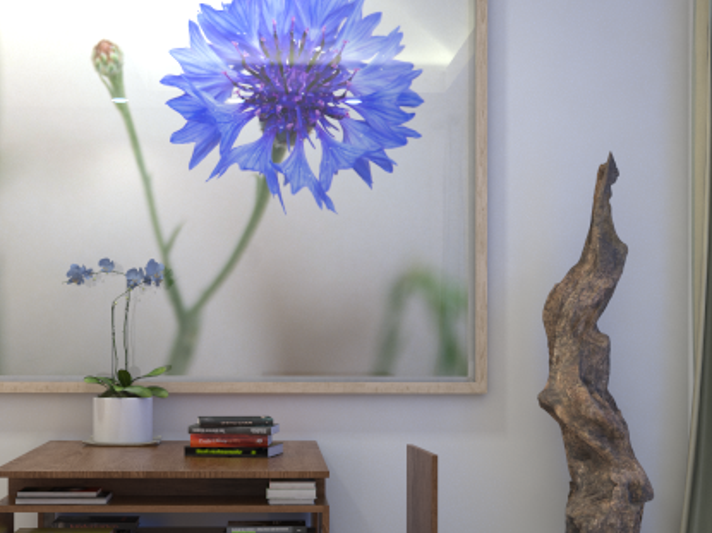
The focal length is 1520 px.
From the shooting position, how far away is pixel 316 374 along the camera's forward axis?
423 centimetres

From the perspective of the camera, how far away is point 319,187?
14.0ft

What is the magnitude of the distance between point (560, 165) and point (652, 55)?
407 millimetres

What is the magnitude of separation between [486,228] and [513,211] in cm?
10

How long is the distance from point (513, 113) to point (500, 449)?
37.2 inches

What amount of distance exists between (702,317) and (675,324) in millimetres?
127

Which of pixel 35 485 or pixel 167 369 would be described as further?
pixel 167 369

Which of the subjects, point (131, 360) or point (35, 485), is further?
point (131, 360)

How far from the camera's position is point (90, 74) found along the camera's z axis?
423 centimetres

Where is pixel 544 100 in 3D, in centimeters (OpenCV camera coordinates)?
(53, -47, 431)

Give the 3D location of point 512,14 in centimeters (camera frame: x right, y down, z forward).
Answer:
(44, -71, 432)

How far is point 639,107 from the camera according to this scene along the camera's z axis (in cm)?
433

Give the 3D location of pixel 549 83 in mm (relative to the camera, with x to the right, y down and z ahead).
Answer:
(544, -515, 4314)

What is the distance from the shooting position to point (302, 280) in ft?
13.9

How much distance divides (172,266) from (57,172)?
413 mm

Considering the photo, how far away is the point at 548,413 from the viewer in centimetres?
427

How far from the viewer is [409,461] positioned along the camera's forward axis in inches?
155

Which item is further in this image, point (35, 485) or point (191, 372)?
point (191, 372)

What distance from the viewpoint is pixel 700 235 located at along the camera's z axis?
14.0ft

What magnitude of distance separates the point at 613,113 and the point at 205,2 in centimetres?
119

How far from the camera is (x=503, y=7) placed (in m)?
4.31
